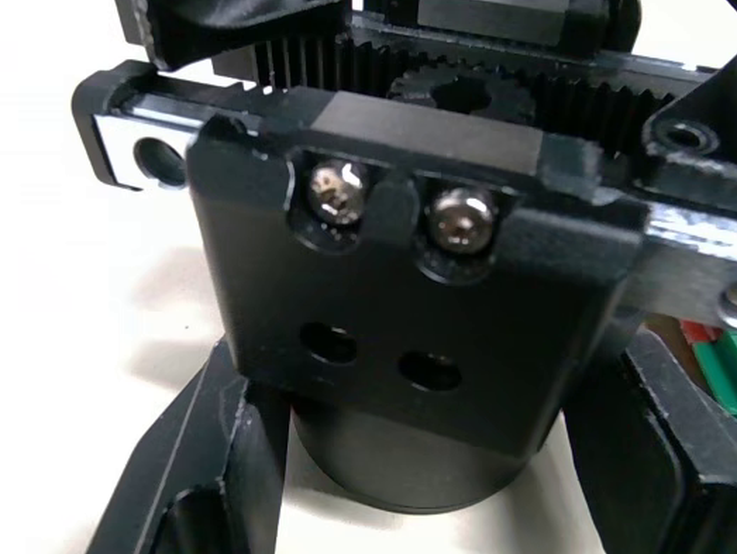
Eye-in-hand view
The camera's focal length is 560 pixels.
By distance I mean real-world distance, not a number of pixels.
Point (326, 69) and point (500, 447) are 54 mm apart.
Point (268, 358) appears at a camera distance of 62 mm.
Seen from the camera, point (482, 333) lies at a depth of 53 mm.
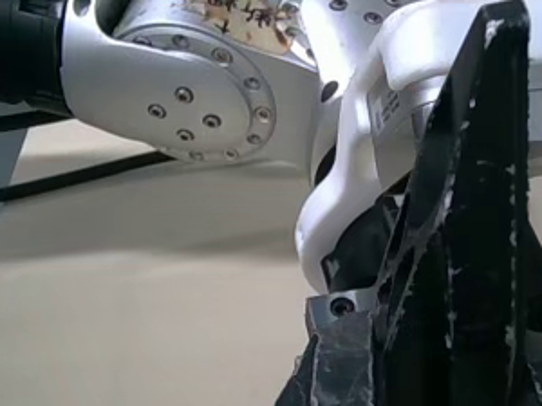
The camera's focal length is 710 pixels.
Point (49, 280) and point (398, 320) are 196 mm apart.
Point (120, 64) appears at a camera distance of 221 mm.
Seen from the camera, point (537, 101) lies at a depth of 108 mm.
